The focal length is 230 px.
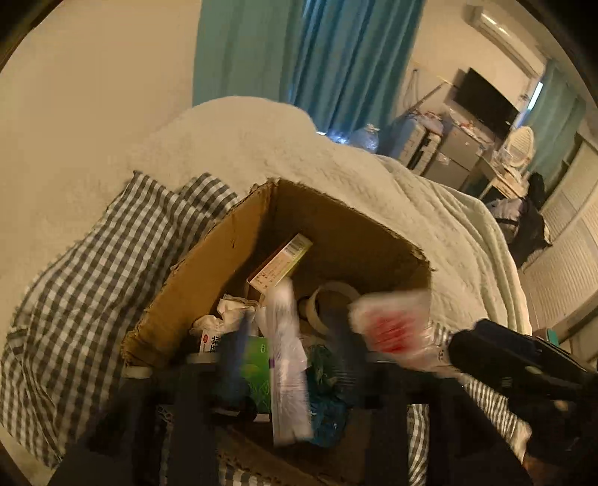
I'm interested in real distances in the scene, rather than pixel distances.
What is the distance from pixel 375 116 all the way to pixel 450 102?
0.782 meters

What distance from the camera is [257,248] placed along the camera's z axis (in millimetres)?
326

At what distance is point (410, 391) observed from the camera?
0.200 feet

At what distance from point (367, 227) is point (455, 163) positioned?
6.539ft

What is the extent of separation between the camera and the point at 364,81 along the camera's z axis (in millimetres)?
1524

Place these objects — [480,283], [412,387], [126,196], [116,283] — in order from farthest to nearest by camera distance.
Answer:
[480,283] > [126,196] > [116,283] > [412,387]

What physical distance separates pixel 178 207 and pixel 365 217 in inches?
10.51

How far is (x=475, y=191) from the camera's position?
1629mm

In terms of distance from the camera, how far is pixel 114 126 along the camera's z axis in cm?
36.2

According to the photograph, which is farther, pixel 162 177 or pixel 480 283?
pixel 480 283

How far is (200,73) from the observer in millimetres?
629

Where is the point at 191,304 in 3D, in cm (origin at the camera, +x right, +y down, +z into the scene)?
(-10.1, 4.9, 21.4)

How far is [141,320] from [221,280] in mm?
125

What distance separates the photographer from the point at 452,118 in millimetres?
1374

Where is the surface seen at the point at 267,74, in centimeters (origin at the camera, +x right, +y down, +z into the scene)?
(-14.3, -108.6, 106.4)

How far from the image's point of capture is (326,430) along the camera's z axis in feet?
0.642

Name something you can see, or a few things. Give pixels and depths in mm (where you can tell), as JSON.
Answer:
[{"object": "open cardboard box", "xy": [239, 257], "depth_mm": 286}, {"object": "white tube", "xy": [288, 358]}]

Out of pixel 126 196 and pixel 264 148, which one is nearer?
pixel 126 196
